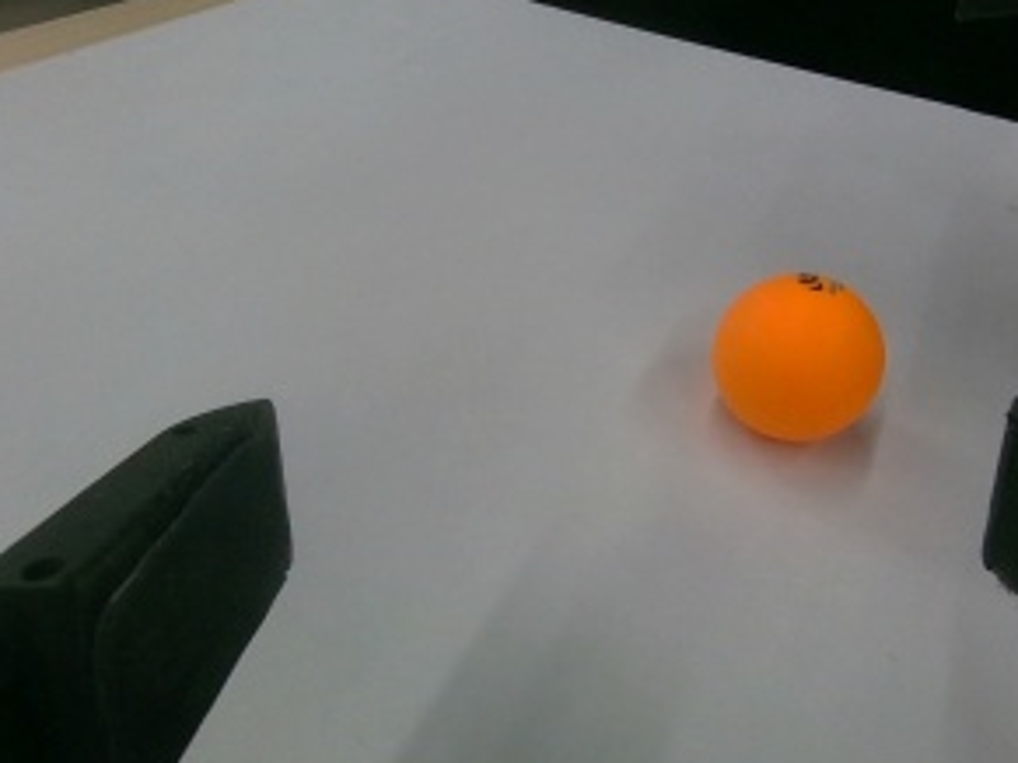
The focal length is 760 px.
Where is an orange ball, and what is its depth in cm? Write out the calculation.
Location: (799, 341)
Edge pixels: (711, 357), (883, 357)
Apparent span = 883 - 711 = 172 px
Physical span: about 3.8 cm
Depth = focal length * physical span / apparent span = 760 * 3.8 / 172 = 16.8 cm
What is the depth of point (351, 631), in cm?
14.8
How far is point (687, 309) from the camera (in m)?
0.23
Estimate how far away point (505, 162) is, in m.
0.29
